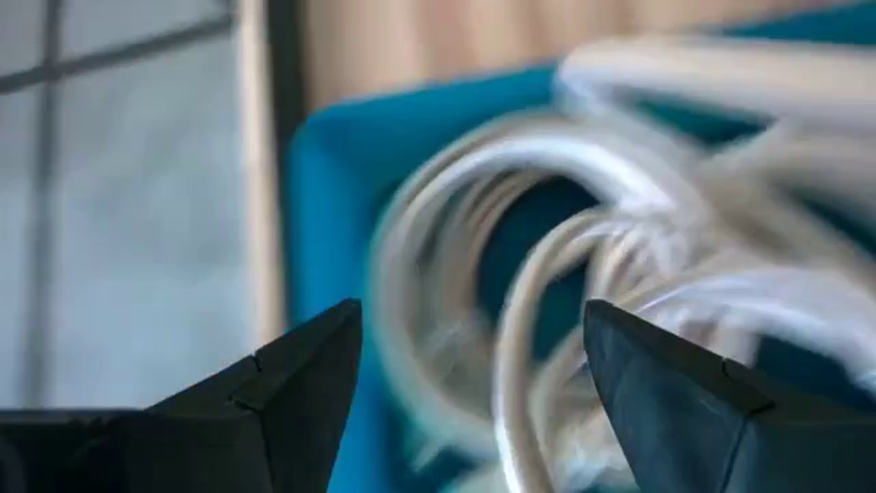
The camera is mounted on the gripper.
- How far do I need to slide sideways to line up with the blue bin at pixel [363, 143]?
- 4.5 cm to the left
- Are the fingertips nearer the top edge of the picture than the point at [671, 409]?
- Yes
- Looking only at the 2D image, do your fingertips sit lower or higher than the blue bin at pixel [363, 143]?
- Lower
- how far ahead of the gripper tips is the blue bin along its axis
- 10.3 cm
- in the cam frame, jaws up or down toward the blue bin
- Up
